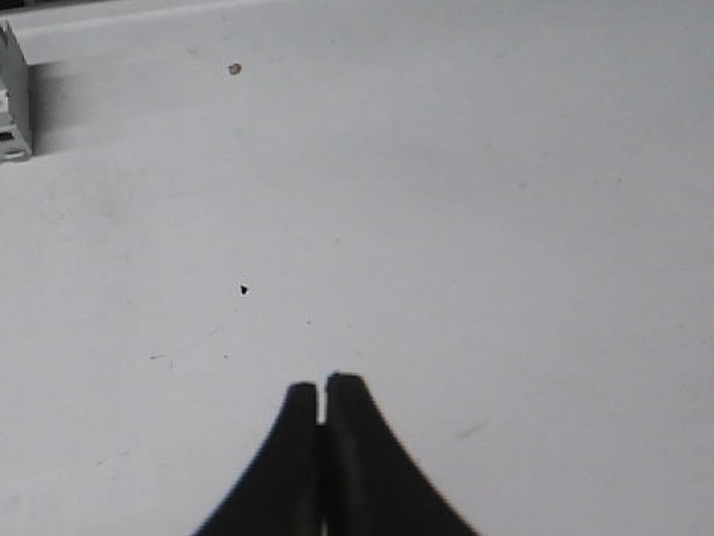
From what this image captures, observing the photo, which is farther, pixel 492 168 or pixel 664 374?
pixel 492 168

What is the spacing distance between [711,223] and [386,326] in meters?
0.196

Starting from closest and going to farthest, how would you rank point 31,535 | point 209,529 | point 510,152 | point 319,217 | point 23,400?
point 209,529, point 31,535, point 23,400, point 319,217, point 510,152

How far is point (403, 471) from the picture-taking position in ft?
0.284

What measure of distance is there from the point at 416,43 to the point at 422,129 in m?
0.077

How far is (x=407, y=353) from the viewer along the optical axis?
0.387 metres

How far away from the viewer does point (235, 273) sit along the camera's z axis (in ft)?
1.340

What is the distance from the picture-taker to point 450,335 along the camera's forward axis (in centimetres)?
39.3

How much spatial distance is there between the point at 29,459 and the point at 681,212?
1.216ft

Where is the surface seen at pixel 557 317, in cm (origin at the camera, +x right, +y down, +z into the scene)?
(10.5, 2.6, 40.0)

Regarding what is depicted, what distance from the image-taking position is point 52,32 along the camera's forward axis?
49.7cm

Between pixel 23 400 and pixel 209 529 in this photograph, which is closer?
pixel 209 529

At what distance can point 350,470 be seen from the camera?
8.8 centimetres

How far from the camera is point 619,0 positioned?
0.528 m

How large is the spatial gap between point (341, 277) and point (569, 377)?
128 millimetres

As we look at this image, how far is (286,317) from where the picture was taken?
1.298 feet

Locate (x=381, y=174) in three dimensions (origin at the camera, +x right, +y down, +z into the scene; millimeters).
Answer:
(15, -56, 446)

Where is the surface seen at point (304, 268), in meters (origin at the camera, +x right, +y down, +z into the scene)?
(-0.029, 0.000, 0.411)

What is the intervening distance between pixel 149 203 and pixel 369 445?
0.365 m

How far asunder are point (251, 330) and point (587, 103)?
0.850 feet

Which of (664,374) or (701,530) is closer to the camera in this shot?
(701,530)

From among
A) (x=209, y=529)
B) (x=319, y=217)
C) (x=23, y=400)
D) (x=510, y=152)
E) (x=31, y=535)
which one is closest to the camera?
(x=209, y=529)

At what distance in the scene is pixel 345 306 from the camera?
0.400m
